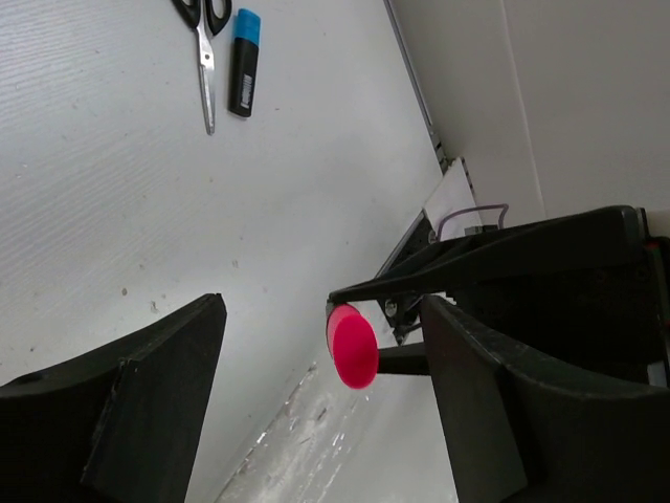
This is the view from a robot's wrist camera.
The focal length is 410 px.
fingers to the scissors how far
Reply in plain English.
The gap is 34 centimetres.
